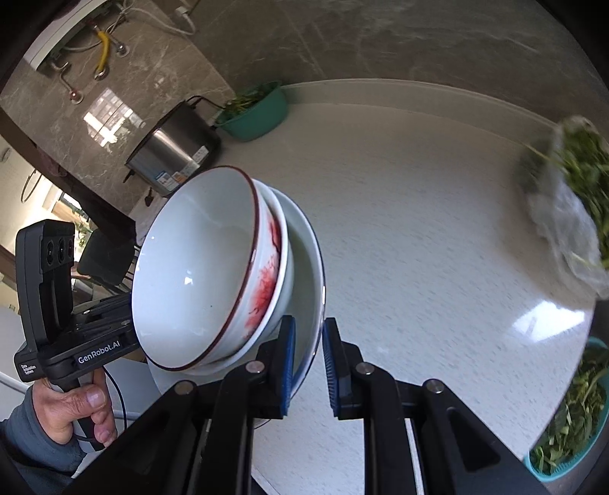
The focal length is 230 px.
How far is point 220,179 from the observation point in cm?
13.5

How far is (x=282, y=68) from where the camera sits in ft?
1.350

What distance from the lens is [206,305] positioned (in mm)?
157

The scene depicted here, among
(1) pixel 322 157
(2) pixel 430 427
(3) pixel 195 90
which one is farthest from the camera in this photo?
(3) pixel 195 90

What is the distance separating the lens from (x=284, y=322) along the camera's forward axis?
10.8 cm

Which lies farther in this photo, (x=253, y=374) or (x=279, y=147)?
(x=279, y=147)

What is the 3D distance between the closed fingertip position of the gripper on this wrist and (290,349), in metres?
0.040

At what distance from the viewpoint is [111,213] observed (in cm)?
53.1

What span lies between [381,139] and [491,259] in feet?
0.768

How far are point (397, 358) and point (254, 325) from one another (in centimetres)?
13.9

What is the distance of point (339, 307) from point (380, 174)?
0.584ft

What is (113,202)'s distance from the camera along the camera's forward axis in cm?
59.0

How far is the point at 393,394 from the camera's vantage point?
61 millimetres

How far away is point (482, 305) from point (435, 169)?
174 mm

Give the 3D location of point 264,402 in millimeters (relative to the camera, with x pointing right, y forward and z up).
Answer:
(-13, 65, -45)

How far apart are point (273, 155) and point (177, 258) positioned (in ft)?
1.084

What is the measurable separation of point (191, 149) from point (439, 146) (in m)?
0.515

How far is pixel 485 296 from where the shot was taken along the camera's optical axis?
0.163m

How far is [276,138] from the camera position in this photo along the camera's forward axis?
44.6cm

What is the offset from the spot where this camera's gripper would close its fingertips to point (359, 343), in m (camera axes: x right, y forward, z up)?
(0.049, 0.071, -0.036)

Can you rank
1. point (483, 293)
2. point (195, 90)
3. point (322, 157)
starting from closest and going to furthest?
1. point (483, 293)
2. point (322, 157)
3. point (195, 90)

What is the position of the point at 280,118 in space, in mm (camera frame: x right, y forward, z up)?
(-55, 466, 338)

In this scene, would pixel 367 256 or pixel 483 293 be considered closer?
pixel 483 293

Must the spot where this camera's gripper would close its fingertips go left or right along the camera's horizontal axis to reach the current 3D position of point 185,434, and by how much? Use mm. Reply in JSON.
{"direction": "left", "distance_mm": 35}

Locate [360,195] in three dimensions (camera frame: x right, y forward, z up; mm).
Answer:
(69, 275, 85)

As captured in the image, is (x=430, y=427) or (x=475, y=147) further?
(x=475, y=147)

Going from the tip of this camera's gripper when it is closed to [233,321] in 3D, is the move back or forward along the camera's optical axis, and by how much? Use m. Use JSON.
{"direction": "back", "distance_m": 0.035}
